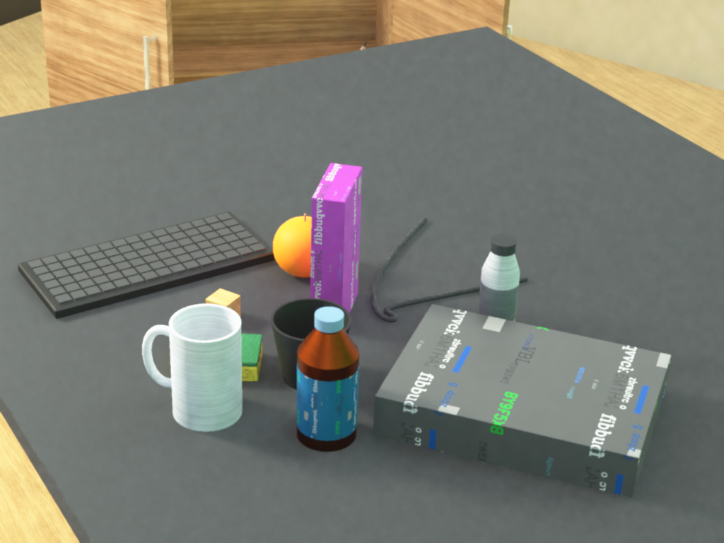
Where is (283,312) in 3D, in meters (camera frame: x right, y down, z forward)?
(-0.089, 0.047, 1.605)

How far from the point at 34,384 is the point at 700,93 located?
3420 millimetres

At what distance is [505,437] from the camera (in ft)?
4.814

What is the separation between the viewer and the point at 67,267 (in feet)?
5.846

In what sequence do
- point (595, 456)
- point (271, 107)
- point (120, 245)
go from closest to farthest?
1. point (595, 456)
2. point (120, 245)
3. point (271, 107)

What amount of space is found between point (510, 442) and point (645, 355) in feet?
0.710

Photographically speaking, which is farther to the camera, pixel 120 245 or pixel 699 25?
pixel 699 25

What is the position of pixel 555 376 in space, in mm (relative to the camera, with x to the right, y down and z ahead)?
(211, 114, 1542)

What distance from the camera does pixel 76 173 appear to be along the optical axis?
6.709ft

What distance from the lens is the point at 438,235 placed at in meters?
1.918

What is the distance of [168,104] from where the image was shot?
2268mm

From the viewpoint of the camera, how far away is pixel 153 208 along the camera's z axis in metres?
1.959

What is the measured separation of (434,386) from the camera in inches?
59.77

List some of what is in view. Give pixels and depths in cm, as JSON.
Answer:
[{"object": "box", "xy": [336, 235], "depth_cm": 163.4}]

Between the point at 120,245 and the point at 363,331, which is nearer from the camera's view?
the point at 363,331

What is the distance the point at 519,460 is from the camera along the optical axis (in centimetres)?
147.5

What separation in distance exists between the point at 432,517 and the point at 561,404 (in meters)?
0.195

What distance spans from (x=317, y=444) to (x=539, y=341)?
29.0 cm
